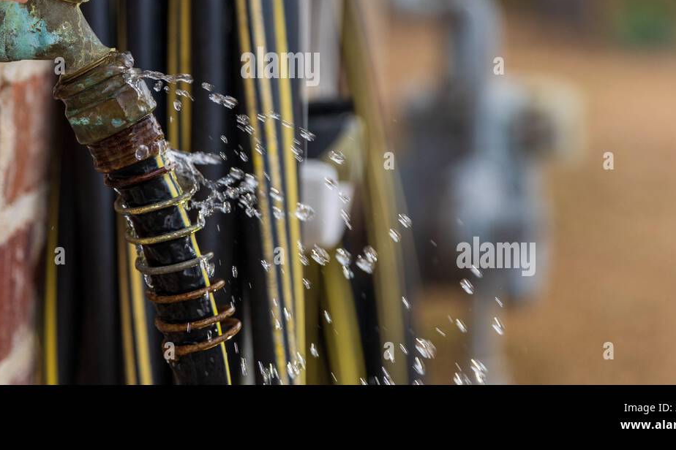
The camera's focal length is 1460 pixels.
The depth at the rusty metal coil near <165, 235> is 552 millimeters.
